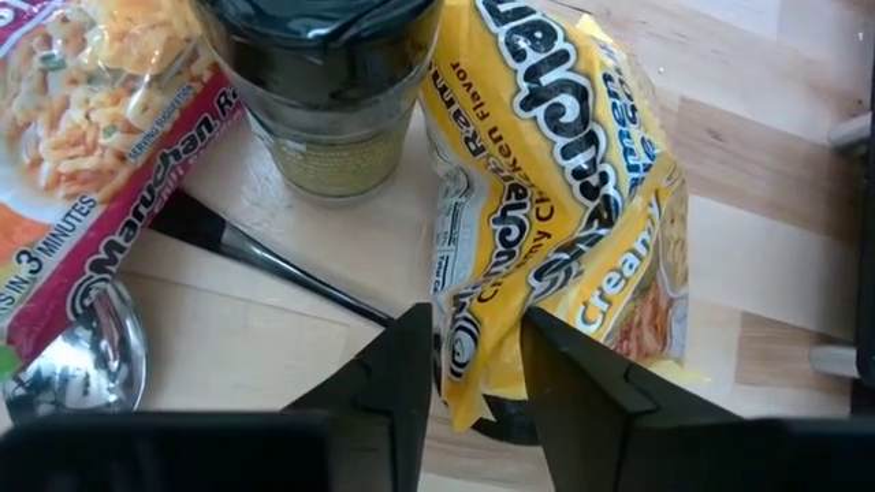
- distance from fingertips to the black lid at <321, 82>: 6.5 cm
- TCP to the yellow Maruchan ramen packet at <548, 178> along tool axis: 0.8 cm
- the spoon at <69, 362> alignment move from the gripper axis: 10.8 cm to the left, 1.4 cm down
- forward distance from the gripper tips along the gripper's axis to the red ramen packet at <95, 151>: 1.5 cm
- L/R offset from the gripper to the yellow Maruchan ramen packet at <548, 178>: 1.6 cm to the right
- the red ramen packet at <95, 151> sideways correction: 9.6 cm to the left
